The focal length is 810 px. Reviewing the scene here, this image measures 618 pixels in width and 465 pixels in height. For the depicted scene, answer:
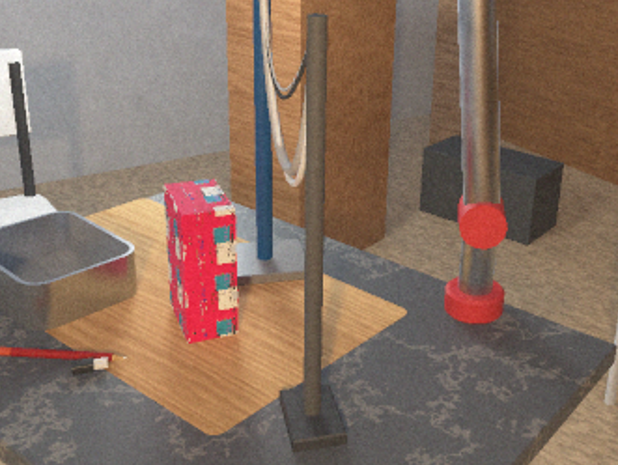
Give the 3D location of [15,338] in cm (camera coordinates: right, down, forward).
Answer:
(-34.6, 12.5, 103.7)

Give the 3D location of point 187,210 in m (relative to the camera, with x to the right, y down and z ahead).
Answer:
(-0.138, -0.027, 0.962)

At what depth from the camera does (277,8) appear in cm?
243.7

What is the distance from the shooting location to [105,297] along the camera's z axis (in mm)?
1094

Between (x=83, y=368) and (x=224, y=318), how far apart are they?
0.167 metres

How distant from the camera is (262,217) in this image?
45.65 inches

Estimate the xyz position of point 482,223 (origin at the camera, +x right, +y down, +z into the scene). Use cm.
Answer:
(21.6, -1.1, 99.5)

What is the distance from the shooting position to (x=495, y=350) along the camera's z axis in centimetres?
99.9

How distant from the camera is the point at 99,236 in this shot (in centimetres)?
117.4

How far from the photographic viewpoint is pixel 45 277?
46.08 inches

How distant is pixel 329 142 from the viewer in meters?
2.666

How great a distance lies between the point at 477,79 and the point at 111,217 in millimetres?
684

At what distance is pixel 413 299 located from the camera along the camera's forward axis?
1113 mm

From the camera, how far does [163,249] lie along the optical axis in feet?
4.116
